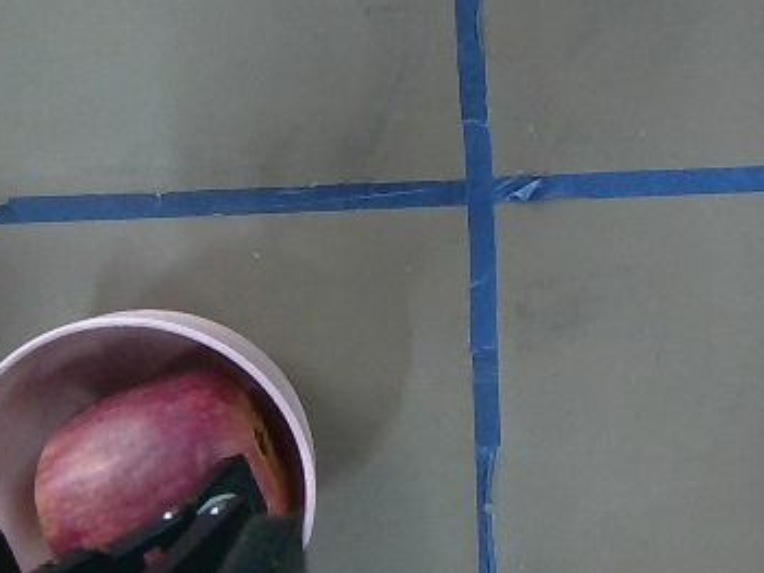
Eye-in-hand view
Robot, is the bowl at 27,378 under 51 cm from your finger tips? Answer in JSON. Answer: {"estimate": true}
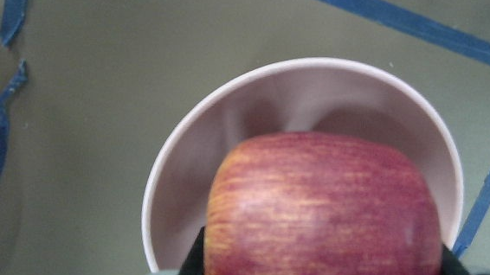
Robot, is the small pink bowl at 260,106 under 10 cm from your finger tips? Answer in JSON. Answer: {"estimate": true}
